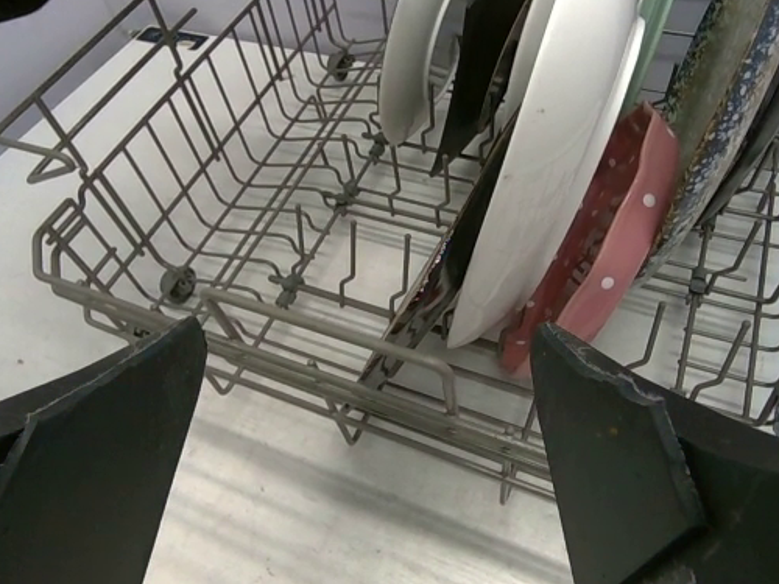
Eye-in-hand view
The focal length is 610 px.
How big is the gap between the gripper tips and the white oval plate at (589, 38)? Around 144 mm
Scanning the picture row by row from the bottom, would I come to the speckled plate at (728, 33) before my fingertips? No
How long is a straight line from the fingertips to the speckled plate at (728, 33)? Around 401 mm
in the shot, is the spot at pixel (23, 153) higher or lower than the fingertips Higher
